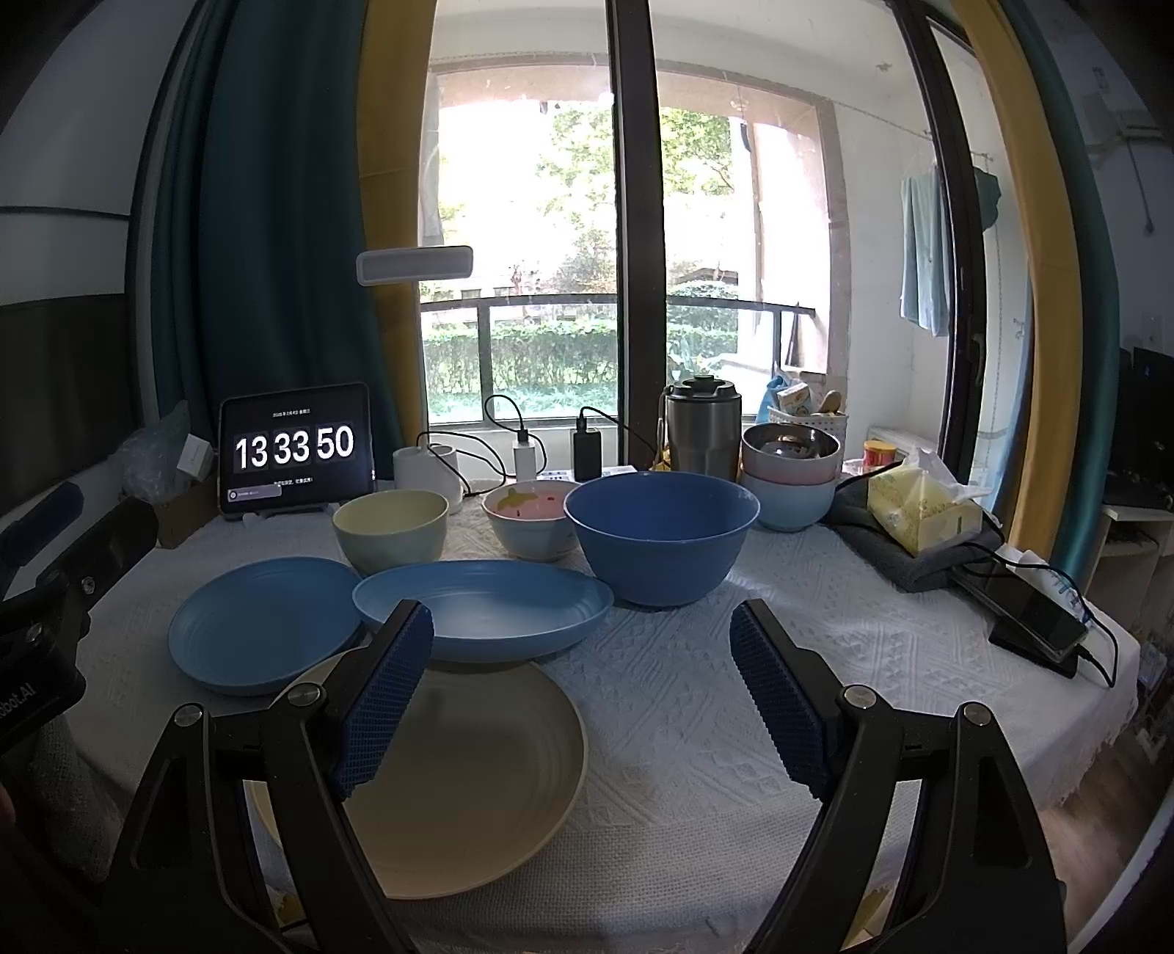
Estimate the true distance between the white textured cloth at x=687, y=829 and the light blue plate at x=495, y=610.
24.2 centimetres
Would the dark blue bowl make it through a 5 centimetres-wide passage?
nope
Which one is less deep in the scene, the white textured cloth at x=687, y=829 or the light blue plate at x=495, y=610?
the white textured cloth
Based on this photo, what's the distance between the white plate at x=483, y=770 and the dark blue bowl at x=650, y=548?
18.1 centimetres
